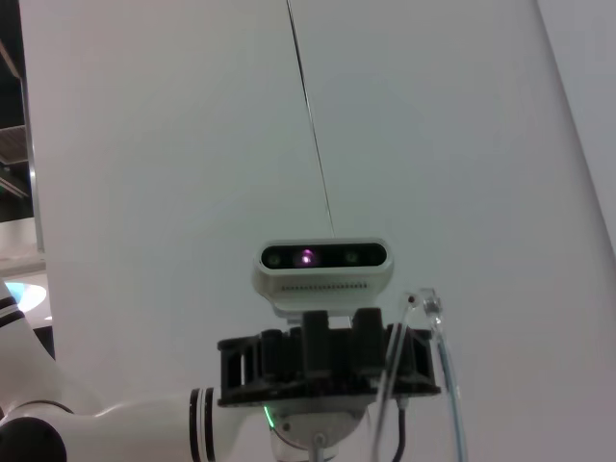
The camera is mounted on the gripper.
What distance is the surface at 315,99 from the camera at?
79.2 centimetres

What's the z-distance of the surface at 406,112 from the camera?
79.4 centimetres

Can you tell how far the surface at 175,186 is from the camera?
77.6 centimetres

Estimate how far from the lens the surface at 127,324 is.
75.4 centimetres

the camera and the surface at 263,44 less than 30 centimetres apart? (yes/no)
no

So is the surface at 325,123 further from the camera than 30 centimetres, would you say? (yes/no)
yes

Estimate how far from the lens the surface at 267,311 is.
76.3 centimetres

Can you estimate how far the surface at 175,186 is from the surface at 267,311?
20.6 centimetres

